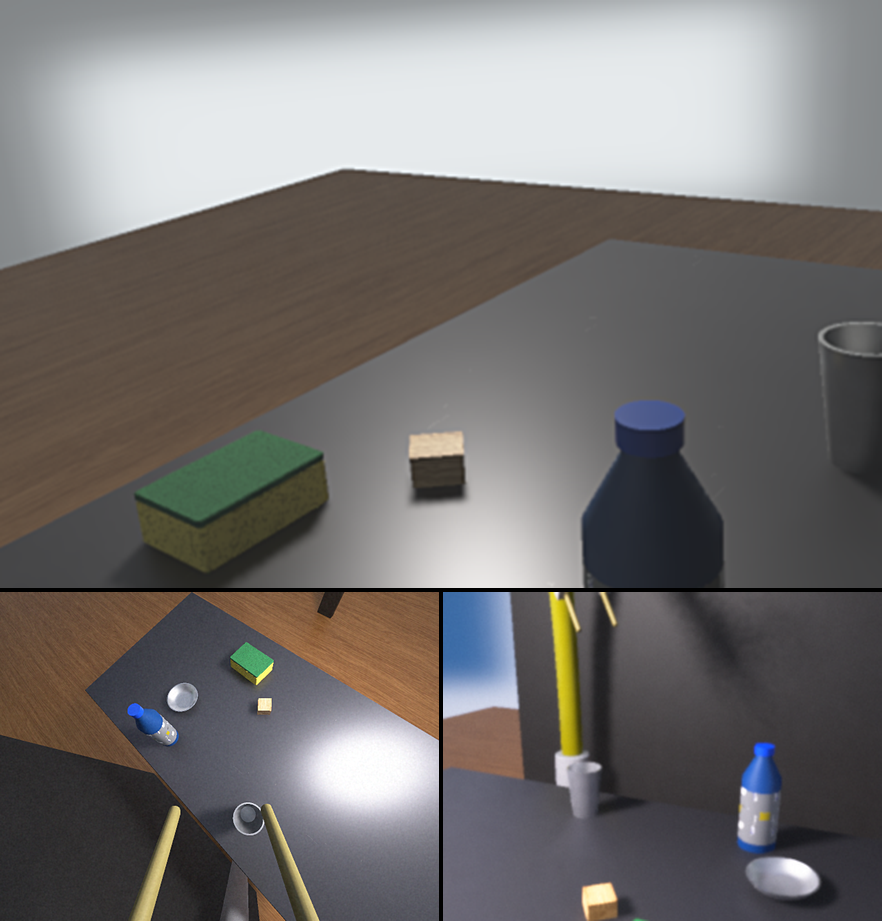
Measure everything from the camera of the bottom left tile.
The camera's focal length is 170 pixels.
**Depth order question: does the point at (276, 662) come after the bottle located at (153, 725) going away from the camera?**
yes

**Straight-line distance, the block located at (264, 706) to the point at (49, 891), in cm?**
About 65.5 cm, straight-line.

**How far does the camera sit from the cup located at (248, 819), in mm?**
The cup located at (248, 819) sits about 434 mm away.

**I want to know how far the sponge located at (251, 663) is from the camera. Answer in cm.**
Somewhere near 50.0 cm.

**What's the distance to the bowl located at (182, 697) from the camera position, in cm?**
The camera is 55.2 cm from the bowl located at (182, 697).

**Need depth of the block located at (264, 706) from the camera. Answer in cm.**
47.8 cm.

